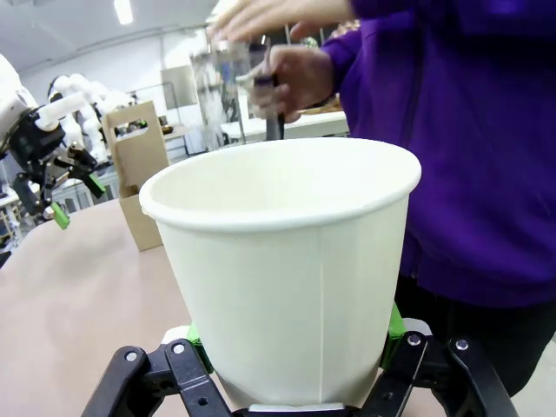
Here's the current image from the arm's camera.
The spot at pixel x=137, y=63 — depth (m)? 5.260 meters.
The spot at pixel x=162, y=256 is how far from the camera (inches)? 17.6 inches.
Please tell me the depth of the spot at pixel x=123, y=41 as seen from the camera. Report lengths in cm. 499.5 centimeters.
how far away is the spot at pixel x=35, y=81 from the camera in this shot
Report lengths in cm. 453.6 centimeters.
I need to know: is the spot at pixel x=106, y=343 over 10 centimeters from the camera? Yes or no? Yes.
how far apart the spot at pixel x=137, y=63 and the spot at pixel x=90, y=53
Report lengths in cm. 104.2 centimeters.
